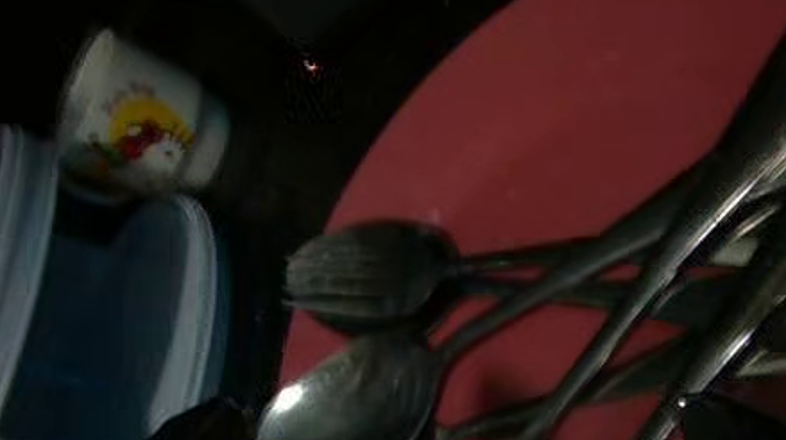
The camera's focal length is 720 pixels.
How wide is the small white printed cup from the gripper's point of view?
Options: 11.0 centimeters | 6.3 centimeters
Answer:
11.0 centimeters
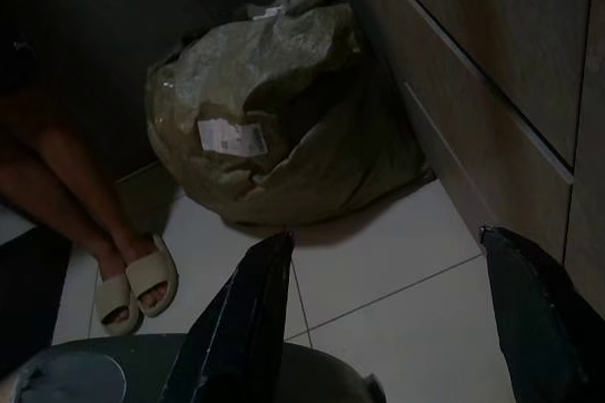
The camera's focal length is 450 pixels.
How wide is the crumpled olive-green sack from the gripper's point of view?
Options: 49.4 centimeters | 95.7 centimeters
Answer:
49.4 centimeters
